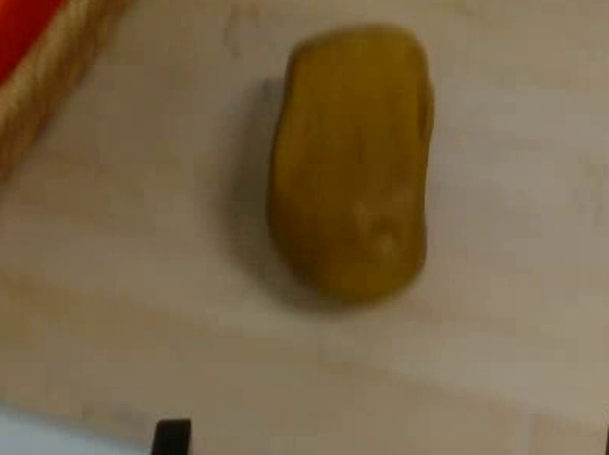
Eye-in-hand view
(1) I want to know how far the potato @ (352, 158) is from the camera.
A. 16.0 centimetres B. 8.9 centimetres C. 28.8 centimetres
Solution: C
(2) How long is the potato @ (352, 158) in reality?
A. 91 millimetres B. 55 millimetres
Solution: A
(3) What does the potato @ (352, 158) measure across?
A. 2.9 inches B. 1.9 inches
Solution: B
